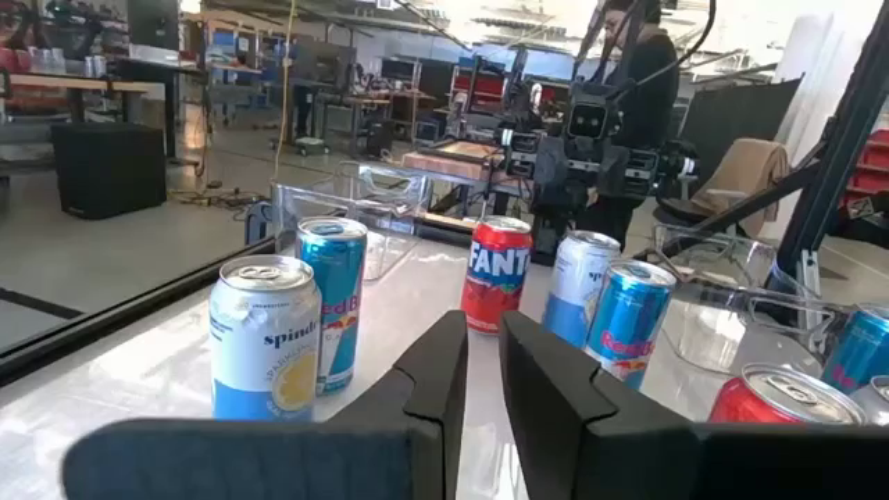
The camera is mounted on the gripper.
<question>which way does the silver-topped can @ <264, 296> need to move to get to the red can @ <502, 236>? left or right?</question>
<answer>right</answer>
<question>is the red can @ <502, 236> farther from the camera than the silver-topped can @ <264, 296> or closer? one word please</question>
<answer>farther</answer>
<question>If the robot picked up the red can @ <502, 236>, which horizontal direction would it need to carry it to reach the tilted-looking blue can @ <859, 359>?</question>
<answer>right</answer>
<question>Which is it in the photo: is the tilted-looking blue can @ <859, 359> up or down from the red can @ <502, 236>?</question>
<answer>down</answer>
